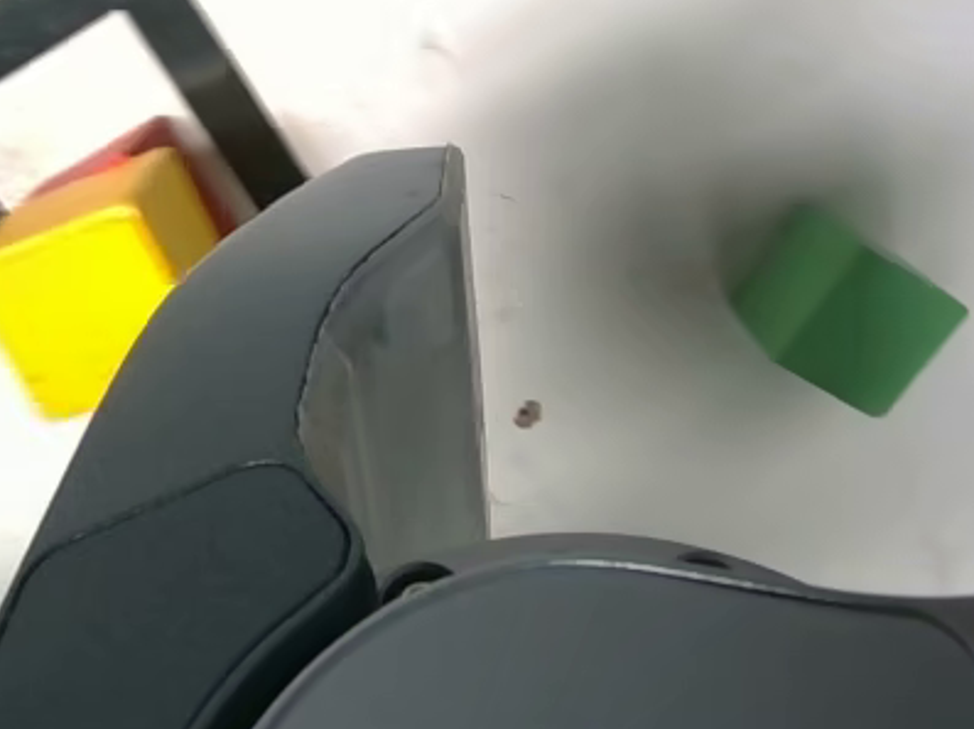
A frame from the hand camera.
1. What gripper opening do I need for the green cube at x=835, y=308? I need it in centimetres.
5.3 centimetres.
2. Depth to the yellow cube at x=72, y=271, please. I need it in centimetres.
19.5 centimetres.
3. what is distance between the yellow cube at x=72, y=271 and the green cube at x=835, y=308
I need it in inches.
7.5 inches.
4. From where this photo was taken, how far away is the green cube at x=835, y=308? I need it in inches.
10.1 inches.
